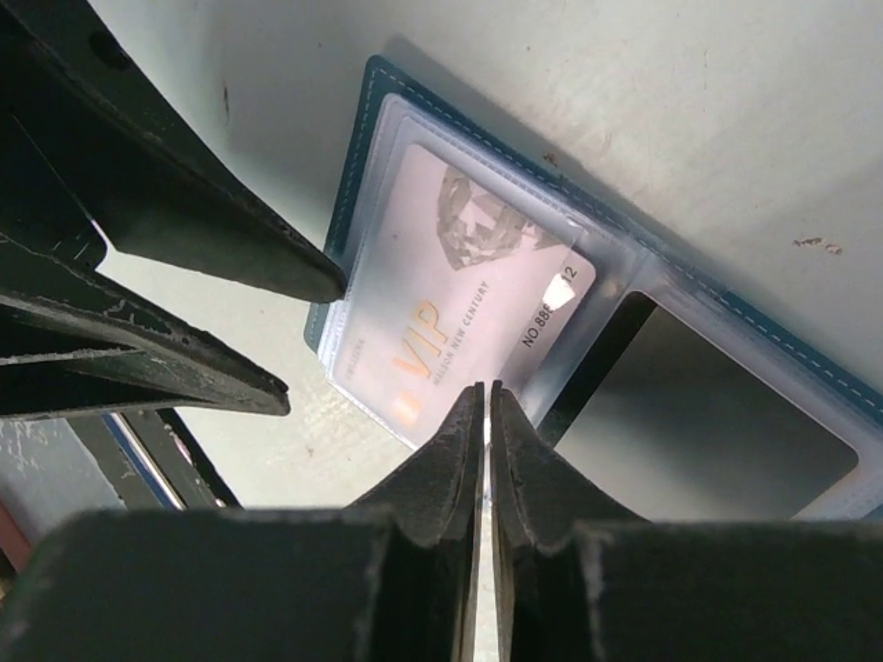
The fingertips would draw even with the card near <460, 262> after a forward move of 0.025 metres.
